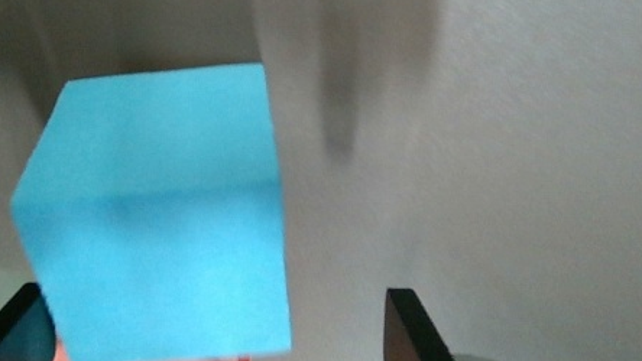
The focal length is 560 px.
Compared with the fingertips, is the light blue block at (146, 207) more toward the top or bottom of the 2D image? Top.
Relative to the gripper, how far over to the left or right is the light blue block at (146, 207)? Left 1.2 cm.
